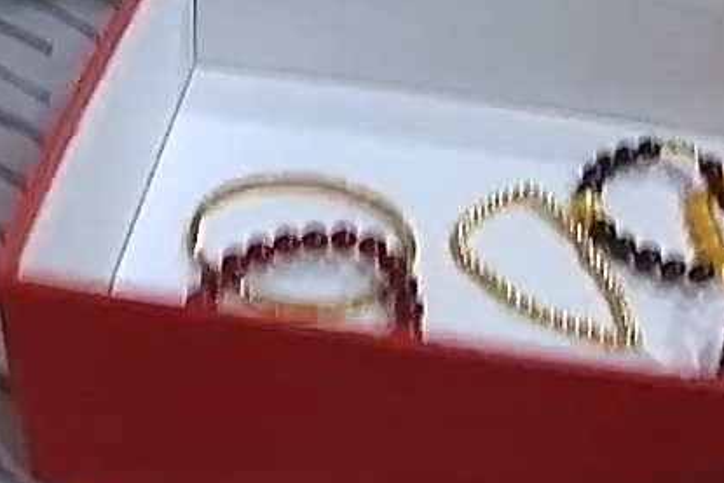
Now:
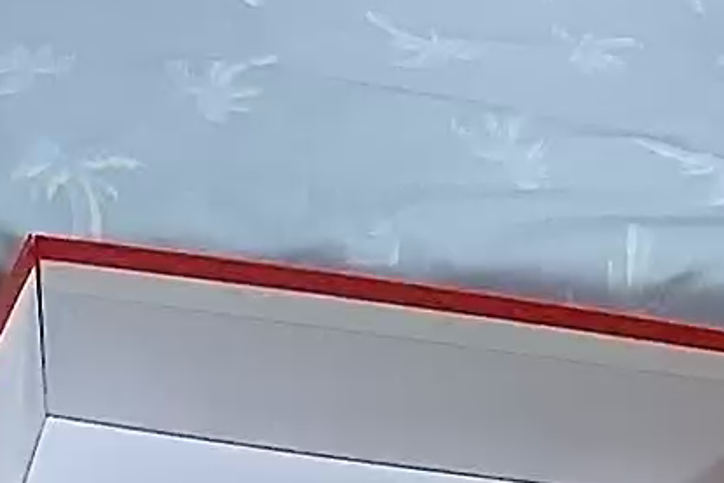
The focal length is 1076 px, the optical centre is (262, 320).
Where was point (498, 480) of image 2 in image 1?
[581, 116]
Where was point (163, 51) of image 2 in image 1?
out of view
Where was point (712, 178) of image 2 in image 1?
out of view
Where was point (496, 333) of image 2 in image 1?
out of view
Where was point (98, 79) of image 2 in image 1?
out of view
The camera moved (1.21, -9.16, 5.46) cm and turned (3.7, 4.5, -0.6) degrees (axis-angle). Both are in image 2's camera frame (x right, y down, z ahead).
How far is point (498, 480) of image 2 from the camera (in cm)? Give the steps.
Match in image 1: (581, 116)
Lens distortion: too large to triangulate
Estimated depth ≈ 30.3 cm
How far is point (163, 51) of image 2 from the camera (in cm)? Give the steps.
Match in image 1: out of view, so can't triangulate
Estimated depth ≈ 39.7 cm
